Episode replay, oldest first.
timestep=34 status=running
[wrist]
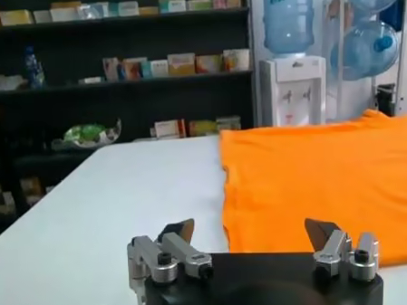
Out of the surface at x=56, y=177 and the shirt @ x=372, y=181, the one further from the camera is the surface at x=56, y=177.
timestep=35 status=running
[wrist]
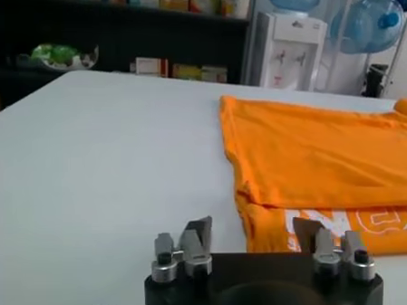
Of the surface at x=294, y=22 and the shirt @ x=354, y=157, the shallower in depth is the shirt @ x=354, y=157.
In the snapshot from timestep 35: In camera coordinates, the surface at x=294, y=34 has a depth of 1.4m.
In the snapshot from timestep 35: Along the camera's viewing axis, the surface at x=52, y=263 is 0.2m out.
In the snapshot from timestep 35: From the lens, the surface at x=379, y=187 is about 0.3m away.
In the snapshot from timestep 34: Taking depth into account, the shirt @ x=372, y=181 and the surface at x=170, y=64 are 1.5m apart.
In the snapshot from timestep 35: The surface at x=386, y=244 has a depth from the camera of 0.2m.
